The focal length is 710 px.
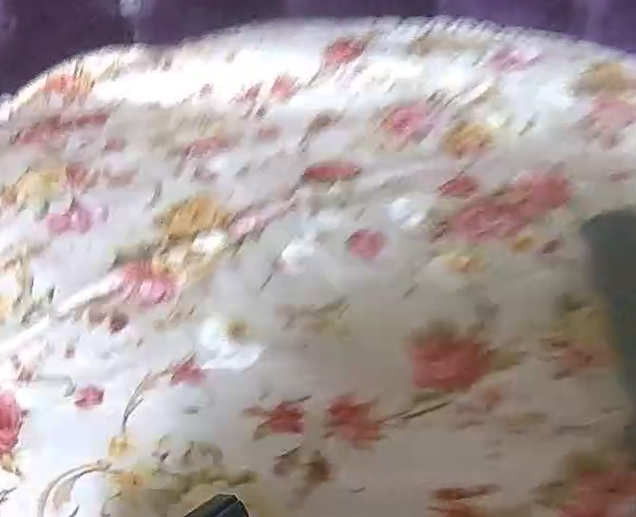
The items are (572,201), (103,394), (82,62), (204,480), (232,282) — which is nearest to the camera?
(204,480)

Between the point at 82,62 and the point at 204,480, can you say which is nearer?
the point at 204,480

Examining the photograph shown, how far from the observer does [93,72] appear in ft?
1.335

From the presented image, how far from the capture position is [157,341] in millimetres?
205

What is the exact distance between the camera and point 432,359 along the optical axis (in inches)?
7.62

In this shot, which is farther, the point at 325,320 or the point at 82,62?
the point at 82,62

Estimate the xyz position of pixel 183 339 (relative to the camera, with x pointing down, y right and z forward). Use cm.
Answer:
(2.3, -4.0, 20.5)

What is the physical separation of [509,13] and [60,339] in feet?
1.083

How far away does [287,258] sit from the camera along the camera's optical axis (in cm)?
23.3

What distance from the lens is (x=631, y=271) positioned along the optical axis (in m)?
0.210

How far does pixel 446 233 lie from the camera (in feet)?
0.791

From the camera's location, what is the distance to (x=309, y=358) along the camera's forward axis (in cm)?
19.6

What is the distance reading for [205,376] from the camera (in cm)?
19.2

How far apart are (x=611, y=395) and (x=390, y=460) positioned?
2.51 inches

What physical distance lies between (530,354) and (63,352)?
0.140 m

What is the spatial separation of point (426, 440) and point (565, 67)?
22.4 cm

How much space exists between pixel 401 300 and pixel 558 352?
50mm

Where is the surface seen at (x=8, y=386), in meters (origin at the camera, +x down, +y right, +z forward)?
(0.035, -0.095, 0.198)

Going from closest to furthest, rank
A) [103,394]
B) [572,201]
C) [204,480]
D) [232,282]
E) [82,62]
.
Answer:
[204,480] → [103,394] → [232,282] → [572,201] → [82,62]

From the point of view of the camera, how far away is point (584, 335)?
196mm

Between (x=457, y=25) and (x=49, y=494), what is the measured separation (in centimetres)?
33.7

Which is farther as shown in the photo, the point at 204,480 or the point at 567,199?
the point at 567,199

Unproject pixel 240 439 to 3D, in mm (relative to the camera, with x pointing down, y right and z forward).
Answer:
(45, -20, 174)
